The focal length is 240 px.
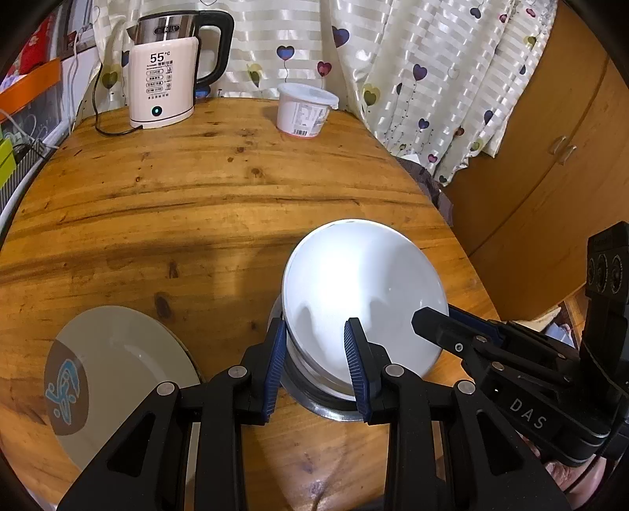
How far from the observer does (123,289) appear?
179 millimetres

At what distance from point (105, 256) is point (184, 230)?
99mm

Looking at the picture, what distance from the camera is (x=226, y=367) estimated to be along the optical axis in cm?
17.7

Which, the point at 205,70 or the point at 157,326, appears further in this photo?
the point at 205,70

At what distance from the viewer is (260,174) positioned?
0.322 m

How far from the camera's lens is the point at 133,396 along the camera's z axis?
129 mm

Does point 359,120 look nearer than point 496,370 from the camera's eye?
No

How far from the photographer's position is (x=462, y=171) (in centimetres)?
86.9

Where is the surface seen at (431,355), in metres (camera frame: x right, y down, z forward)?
(0.077, 0.059, 0.136)

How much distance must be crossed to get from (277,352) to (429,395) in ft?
0.208

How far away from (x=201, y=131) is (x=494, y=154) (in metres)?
1.031

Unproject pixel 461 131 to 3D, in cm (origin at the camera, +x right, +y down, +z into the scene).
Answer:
(58.8, -52.2, 71.4)

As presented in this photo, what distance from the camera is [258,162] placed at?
33.9cm

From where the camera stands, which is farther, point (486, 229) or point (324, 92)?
point (486, 229)

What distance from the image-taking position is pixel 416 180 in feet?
2.570

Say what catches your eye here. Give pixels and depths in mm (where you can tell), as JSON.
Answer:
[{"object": "flat plate", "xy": [126, 377], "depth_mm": 133}, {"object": "plastic tub", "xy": [305, 110], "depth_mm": 366}, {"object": "steel bowl", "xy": [315, 401], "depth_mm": 138}, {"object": "white bowl", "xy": [364, 303], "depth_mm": 179}, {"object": "wooden table", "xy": [197, 197], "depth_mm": 267}, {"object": "kettle", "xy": [165, 79]}]

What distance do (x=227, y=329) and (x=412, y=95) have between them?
3.004 feet

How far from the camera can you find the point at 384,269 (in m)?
0.177
